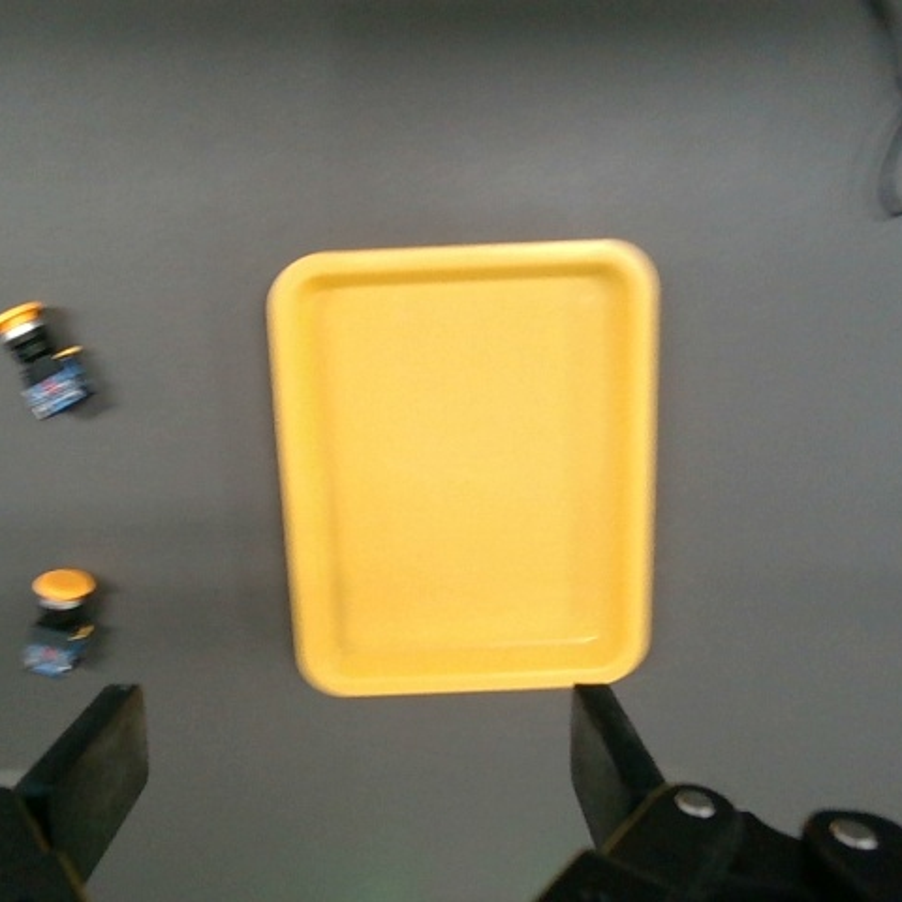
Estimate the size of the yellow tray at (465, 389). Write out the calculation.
Real size: about 33.7 cm
Edges: (460, 246), (479, 689)
Size in the image = sqrt((479 - 460)^2 + (689 - 246)^2) = 443 px
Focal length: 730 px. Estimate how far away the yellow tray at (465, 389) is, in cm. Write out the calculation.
Distance = focal length * real size / size in the image = 730 * 33.7 / 443 = 55.5 cm
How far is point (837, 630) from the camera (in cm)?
58.3
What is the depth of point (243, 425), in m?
0.556
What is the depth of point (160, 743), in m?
0.614
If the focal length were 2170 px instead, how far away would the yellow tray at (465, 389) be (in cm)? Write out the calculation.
Distance = focal length * real size / size in the image = 2170 * 33.7 / 443 = 165.1 cm
